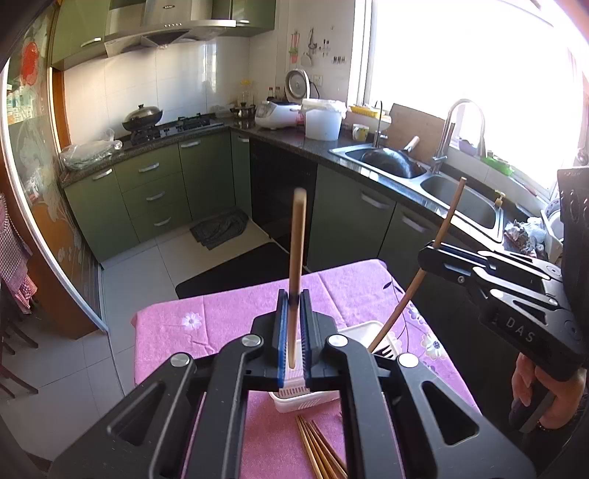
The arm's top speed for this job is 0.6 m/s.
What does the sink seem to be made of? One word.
Metal
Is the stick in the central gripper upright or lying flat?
The stick in the central gripper is upright.
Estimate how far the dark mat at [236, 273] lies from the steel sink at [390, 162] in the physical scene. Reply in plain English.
The distance is about 1.12 meters.
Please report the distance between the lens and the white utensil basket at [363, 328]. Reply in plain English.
About 0.24 meters.
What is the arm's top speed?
The arm's top speed is 0.6 m/s.
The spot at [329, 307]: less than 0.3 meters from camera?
no
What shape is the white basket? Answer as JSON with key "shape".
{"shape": "rectangular"}
